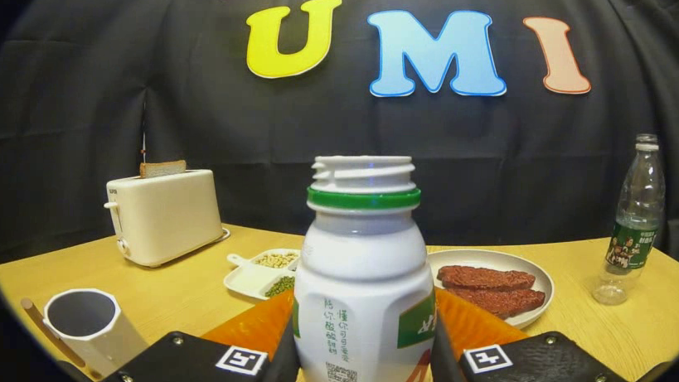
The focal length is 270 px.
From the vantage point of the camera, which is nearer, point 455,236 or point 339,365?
point 339,365

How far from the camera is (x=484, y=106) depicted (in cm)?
52.7

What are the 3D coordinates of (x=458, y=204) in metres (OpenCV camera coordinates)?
(0.275, 0.037, 0.585)

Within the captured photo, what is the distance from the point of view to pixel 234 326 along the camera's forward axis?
0.309 feet

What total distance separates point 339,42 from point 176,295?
70.6cm

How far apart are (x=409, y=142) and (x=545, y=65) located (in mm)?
434

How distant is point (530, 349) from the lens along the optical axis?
0.058 meters

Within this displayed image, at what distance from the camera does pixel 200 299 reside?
12.21 inches

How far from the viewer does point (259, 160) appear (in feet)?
2.352

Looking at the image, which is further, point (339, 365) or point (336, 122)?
point (336, 122)

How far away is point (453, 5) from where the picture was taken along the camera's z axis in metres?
0.493

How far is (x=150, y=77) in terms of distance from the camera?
84.0 centimetres

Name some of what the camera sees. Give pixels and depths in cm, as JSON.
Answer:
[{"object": "white bottle", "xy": [363, 319], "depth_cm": 7.9}]

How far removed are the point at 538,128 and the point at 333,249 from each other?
64.8cm

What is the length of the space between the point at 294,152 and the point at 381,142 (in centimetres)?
22.4

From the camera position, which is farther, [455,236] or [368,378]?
[455,236]

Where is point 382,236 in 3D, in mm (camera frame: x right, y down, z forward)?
(13, 17, 84)

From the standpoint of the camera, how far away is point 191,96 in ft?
2.529
